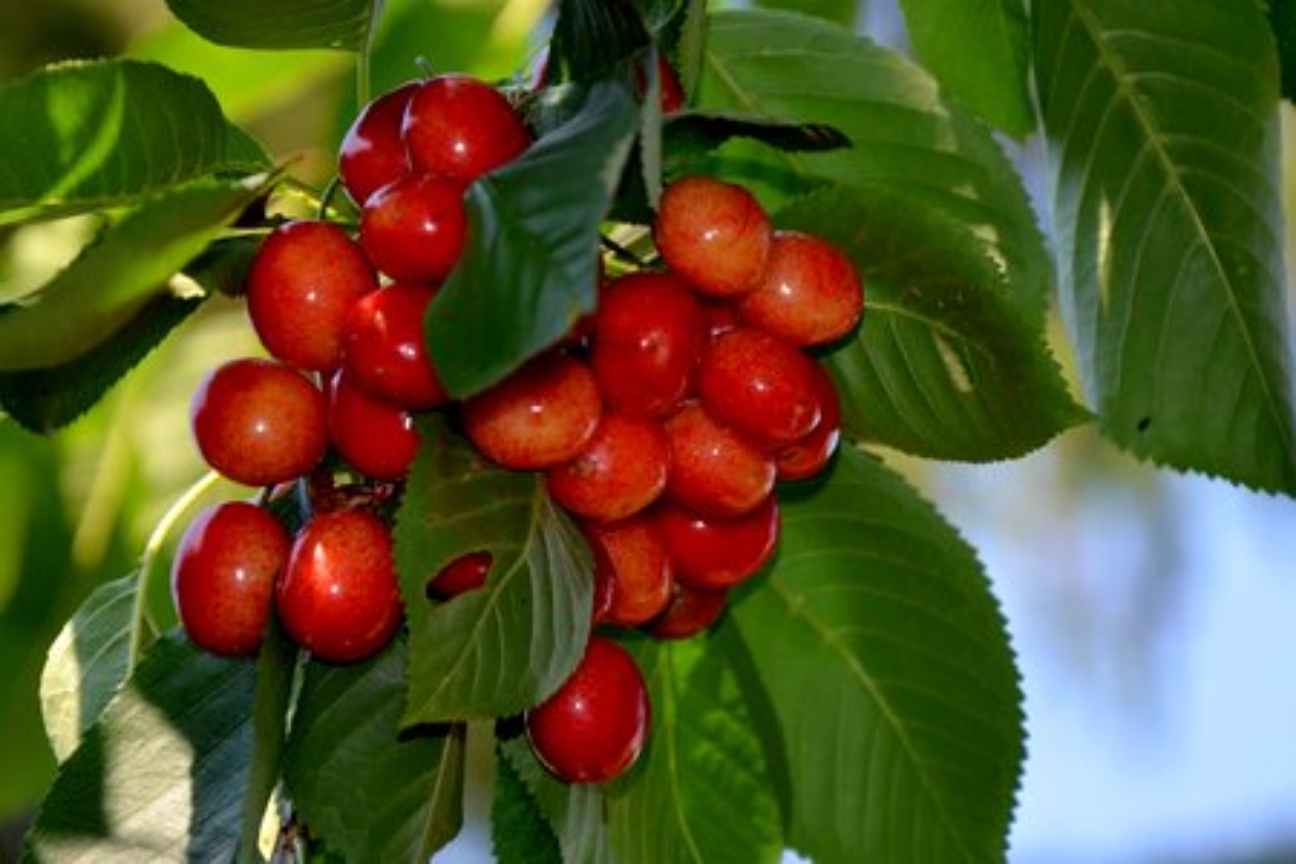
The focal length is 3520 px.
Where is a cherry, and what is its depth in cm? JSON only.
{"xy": [228, 577], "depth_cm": 51.9}
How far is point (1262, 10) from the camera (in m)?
0.589
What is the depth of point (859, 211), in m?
0.539
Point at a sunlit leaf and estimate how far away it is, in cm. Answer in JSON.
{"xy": [514, 600], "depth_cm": 50.1}
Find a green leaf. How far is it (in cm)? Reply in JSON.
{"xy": [874, 131], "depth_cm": 60.4}
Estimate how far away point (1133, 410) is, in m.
0.588
